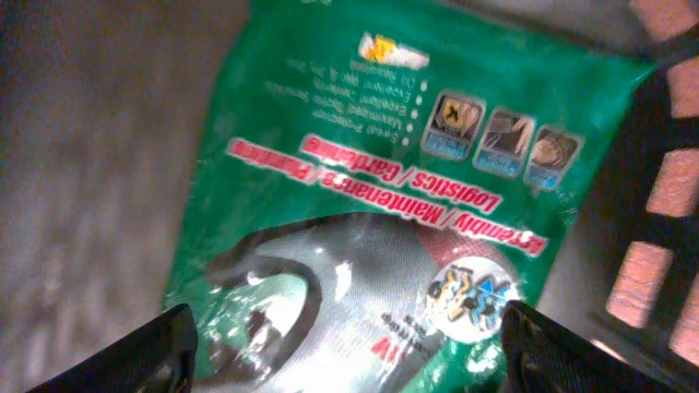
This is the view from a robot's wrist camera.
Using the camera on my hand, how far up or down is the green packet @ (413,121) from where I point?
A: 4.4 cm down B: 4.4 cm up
B
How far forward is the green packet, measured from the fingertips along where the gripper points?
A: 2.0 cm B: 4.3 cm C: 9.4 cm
B
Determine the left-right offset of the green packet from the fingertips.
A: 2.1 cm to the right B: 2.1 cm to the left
A
